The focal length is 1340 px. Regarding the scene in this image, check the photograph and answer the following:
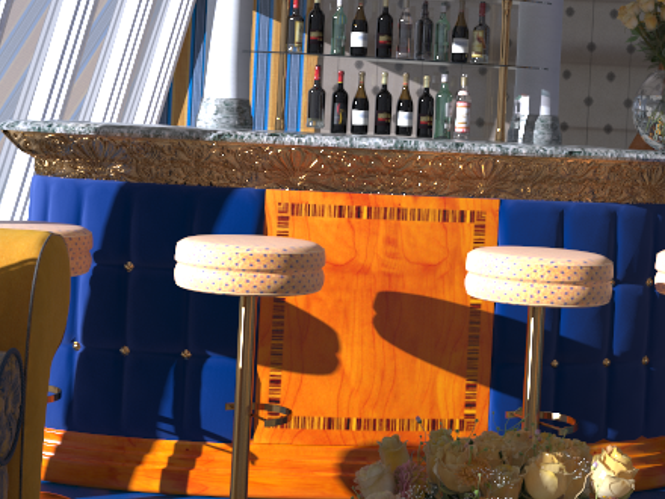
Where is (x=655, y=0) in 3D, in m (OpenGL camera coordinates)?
(1.03, 0.79, -4.21)

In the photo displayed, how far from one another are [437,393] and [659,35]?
1333 millimetres

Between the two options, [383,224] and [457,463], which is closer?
[457,463]

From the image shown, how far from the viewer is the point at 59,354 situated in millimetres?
4034

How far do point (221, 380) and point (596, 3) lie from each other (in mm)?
7189

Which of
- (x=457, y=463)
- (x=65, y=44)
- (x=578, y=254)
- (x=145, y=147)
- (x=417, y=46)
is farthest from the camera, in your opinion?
(x=65, y=44)

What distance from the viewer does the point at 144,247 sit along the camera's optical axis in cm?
394

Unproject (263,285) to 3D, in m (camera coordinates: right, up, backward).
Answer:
(-0.17, -0.09, -3.35)

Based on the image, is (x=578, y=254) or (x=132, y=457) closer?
(x=578, y=254)

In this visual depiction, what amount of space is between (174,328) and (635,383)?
1.44 m

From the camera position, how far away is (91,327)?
3.99 meters

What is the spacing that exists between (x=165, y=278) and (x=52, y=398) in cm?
49

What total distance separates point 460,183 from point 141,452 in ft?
4.01

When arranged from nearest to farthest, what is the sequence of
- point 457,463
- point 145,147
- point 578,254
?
point 457,463 < point 578,254 < point 145,147

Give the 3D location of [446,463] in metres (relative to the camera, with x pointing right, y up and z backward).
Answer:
(0.15, -0.28, -1.75)

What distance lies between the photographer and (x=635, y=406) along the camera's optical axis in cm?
421

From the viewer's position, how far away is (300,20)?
5.06 meters

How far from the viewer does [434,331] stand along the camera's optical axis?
4.00 metres

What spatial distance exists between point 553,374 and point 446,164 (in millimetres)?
738

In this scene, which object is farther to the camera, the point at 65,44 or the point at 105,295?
the point at 65,44

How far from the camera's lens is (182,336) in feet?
13.0

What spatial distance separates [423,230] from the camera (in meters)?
3.97

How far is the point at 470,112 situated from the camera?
533cm
